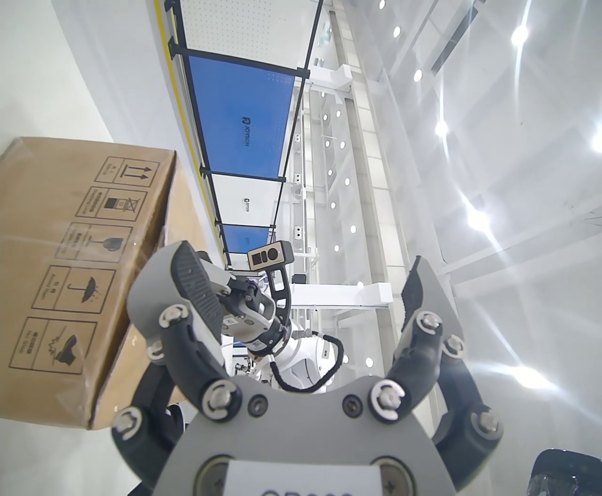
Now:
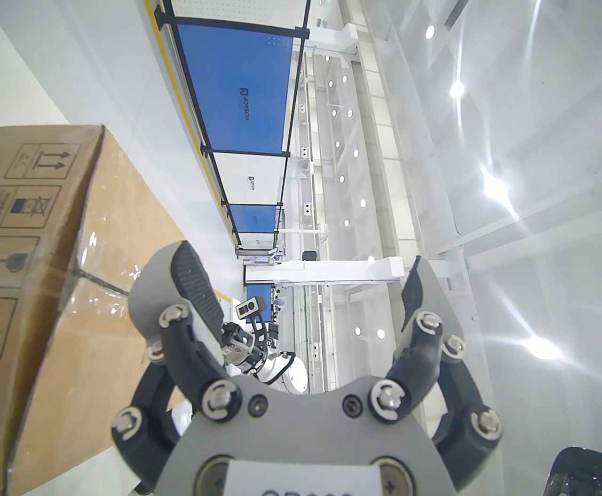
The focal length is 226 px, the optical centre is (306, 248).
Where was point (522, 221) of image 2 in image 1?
[505, 252]
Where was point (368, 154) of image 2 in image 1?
[358, 183]
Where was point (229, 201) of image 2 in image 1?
[223, 221]
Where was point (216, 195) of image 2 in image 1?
[210, 214]
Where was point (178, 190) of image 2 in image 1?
hidden
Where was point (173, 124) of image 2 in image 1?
[176, 145]
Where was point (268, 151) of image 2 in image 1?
[264, 175]
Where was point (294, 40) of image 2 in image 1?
[295, 79]
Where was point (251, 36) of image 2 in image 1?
[257, 73]
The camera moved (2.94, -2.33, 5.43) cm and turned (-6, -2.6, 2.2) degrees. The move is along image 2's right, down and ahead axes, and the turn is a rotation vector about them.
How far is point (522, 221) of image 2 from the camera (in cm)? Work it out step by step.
In image 1: (505, 252)
Lens distortion: too large to triangulate
Depth by eye ≈ 499.8 cm
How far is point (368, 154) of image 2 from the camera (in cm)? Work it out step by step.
In image 1: (358, 183)
Lens distortion: small
With the camera's turn undone = (358, 183) rotated by (6, 2.6, -2.2) degrees = (368, 153)
Parallax in y = 153 - 154 = -1 px, too small to triangulate
Depth by eye ≈ 937.0 cm
